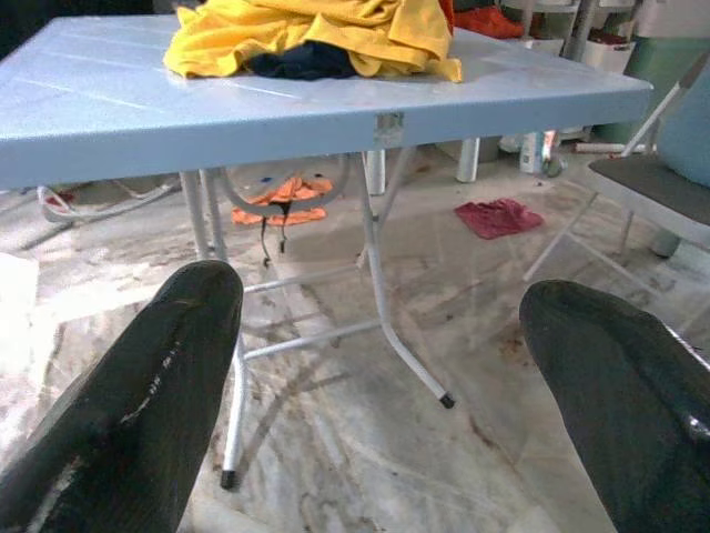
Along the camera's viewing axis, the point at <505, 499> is 88.0 cm out.
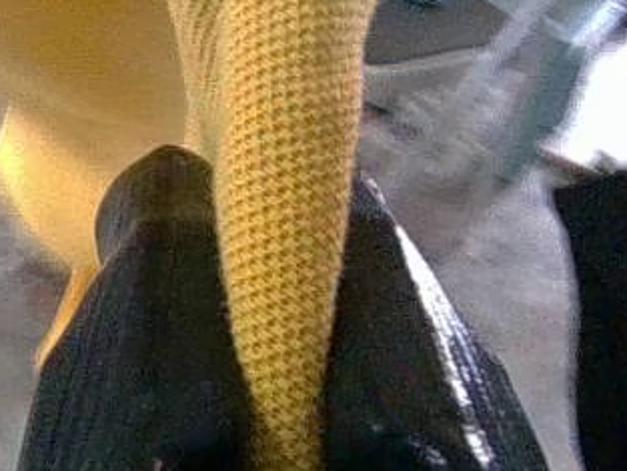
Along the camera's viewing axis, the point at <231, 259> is 6.2 cm out.
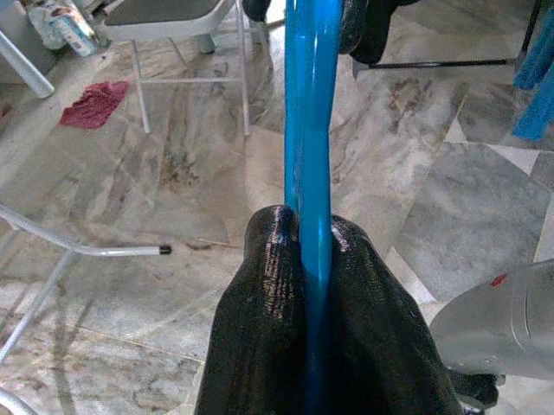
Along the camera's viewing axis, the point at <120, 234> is 106.8 cm out.
